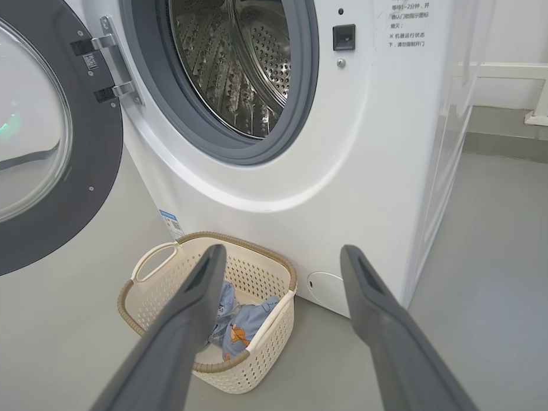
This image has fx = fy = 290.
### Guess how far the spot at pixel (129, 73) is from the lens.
Measured from the camera, the spot at pixel (129, 73) is 46.4 cm away.

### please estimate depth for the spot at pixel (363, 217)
The range from the camera to the spot at pixel (363, 217) is 35.0 cm.

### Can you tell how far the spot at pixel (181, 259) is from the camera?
The depth of the spot at pixel (181, 259) is 57.2 cm.

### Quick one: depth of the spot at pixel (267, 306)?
The spot at pixel (267, 306) lies at roughly 44.5 cm from the camera.

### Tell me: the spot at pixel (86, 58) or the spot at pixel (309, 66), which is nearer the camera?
The spot at pixel (86, 58) and the spot at pixel (309, 66) differ in depth, and the closer of them is the spot at pixel (309, 66).

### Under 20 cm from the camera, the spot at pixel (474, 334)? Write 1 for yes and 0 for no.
0

